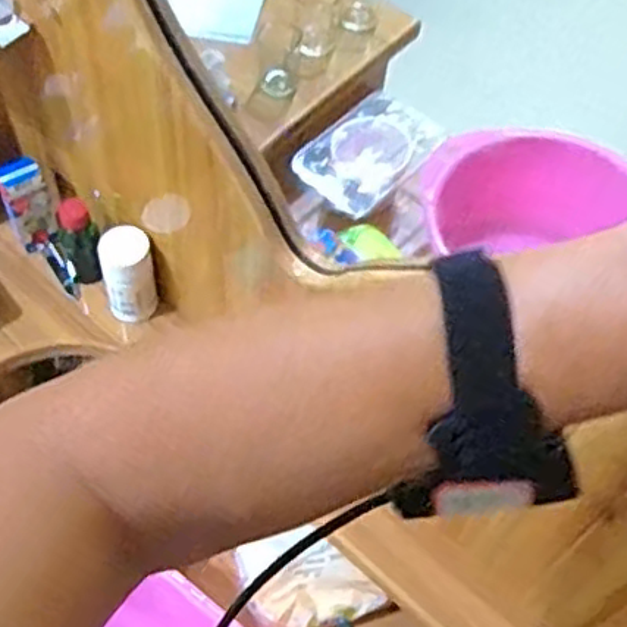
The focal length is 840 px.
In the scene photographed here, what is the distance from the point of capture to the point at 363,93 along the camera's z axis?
108.2cm

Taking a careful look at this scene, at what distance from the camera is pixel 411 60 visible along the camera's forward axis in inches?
111.74

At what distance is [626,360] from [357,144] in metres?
0.784

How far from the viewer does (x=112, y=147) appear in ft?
2.538

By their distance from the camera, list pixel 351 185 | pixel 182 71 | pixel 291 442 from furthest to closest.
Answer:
pixel 351 185
pixel 182 71
pixel 291 442

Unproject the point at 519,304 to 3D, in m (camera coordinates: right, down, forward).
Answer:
(0.065, -0.002, 0.283)

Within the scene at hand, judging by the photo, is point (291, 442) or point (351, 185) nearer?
point (291, 442)

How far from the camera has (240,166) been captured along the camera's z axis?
648 millimetres

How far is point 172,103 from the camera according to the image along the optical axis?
62.6cm

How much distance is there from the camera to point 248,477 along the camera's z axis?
0.269 m

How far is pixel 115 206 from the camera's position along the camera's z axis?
82.9cm

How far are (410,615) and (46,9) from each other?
0.625 meters

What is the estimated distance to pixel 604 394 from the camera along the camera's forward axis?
280 millimetres

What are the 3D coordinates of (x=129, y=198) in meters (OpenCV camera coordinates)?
(-0.177, -0.110, 0.801)

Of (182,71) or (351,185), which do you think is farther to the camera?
(351,185)

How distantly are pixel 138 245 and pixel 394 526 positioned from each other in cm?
35.1

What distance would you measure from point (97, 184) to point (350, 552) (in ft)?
1.427

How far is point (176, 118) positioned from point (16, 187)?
0.920ft

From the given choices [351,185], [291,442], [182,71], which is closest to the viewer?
[291,442]

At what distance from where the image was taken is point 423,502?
0.336 meters

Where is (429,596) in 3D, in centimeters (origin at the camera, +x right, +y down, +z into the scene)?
(10.4, 25.7, 76.3)

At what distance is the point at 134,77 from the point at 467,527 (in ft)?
1.478
